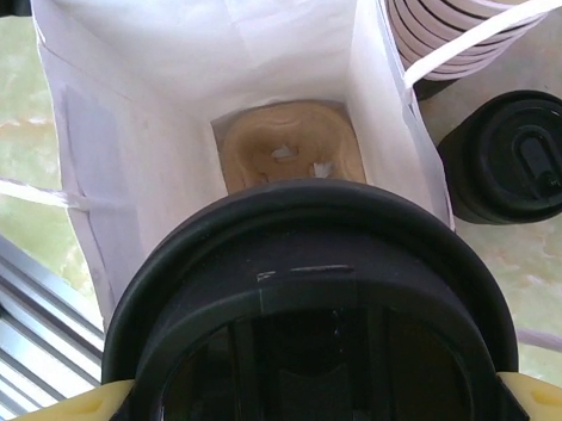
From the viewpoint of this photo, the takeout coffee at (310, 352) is 80 mm away.
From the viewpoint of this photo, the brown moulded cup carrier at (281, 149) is 394 mm away.
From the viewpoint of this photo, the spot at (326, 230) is 89 mm away.
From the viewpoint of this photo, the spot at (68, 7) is 172 mm away.
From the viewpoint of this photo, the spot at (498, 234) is 395 mm away.
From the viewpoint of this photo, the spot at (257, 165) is 389 mm away.
